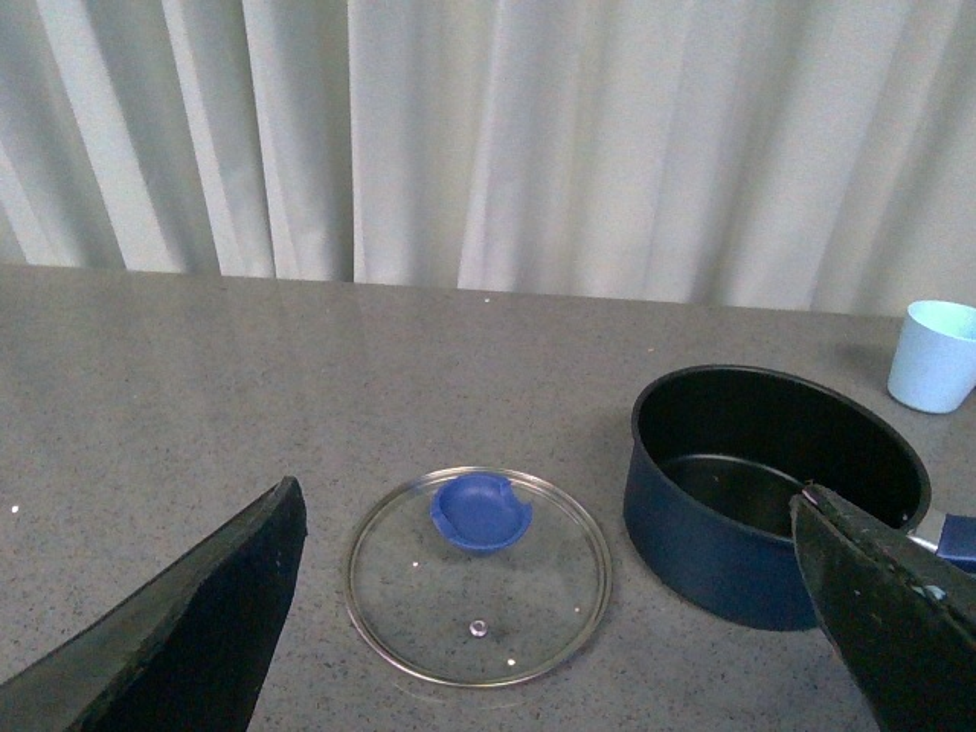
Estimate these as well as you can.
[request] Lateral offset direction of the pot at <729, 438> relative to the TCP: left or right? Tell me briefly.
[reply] To line up with the pot at <729, 438>, the gripper must shift right.
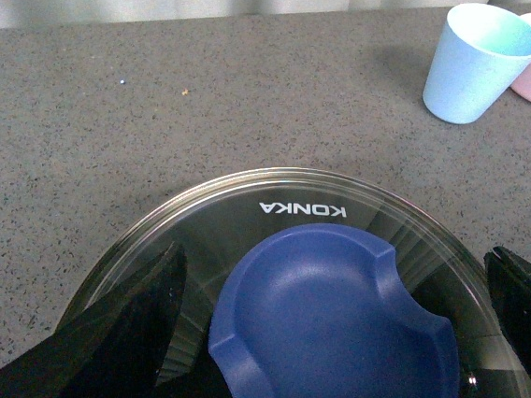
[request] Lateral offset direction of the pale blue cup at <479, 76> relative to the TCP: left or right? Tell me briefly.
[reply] To line up with the pale blue cup at <479, 76>, the gripper must shift right.
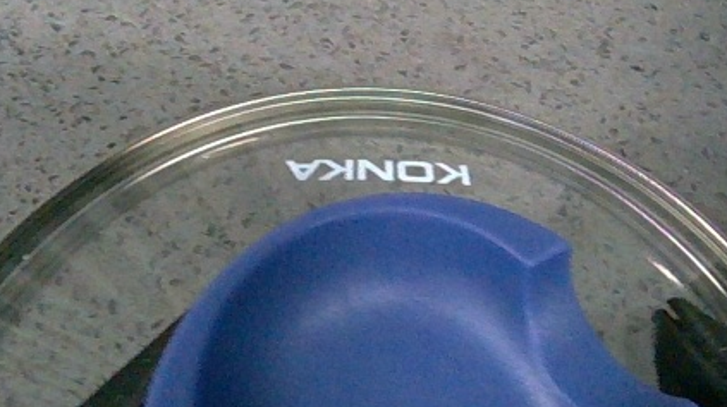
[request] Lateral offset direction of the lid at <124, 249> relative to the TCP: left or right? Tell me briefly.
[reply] To line up with the lid at <124, 249>, the gripper must shift left.
